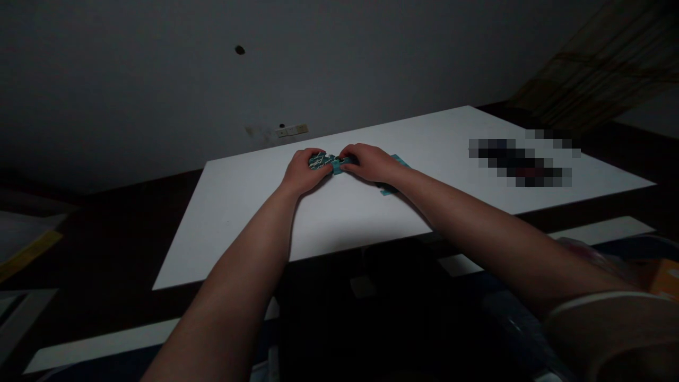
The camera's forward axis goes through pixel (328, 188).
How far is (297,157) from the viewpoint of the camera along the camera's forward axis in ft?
1.154

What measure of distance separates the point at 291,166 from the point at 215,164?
0.334 meters

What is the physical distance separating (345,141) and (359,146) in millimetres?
155

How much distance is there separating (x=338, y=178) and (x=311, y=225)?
0.158 m

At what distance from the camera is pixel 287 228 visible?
11.88 inches

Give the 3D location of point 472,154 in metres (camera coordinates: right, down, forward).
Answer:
(0.346, -0.109, 0.393)

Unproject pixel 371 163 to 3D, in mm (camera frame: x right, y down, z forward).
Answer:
(81, -64, 313)

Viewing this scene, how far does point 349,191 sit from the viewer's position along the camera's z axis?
1.192 ft

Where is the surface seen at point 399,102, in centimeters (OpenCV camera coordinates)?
(56.0, -90.2, 129.4)

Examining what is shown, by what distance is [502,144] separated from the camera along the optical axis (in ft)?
1.155

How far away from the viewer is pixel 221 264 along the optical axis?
235mm

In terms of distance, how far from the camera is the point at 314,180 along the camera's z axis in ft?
1.115

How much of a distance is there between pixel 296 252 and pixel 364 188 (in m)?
0.216

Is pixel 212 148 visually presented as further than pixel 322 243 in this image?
Yes

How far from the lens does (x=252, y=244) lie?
25.1cm

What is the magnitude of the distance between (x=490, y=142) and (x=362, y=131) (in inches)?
11.88

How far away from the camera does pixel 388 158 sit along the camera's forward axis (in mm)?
322

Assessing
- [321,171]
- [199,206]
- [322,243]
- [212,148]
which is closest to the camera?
[322,243]

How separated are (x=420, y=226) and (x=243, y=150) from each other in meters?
1.469

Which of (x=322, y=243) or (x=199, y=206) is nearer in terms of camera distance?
(x=322, y=243)

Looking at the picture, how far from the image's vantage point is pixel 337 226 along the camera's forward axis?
31.3 cm

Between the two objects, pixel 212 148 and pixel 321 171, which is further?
pixel 212 148

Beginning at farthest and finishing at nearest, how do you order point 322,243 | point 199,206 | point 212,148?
1. point 212,148
2. point 199,206
3. point 322,243
